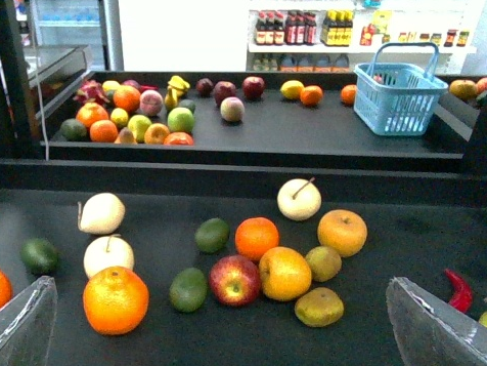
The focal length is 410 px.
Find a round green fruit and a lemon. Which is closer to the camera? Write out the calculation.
Round green fruit: pixel (188, 290), depth ≈ 64.4 cm
Lemon: pixel (293, 87), depth ≈ 149.1 cm
Depths: 64.4 < 149.1
Closer: round green fruit
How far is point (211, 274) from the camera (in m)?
0.67
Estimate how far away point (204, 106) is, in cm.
148.2
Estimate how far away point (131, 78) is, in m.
1.67
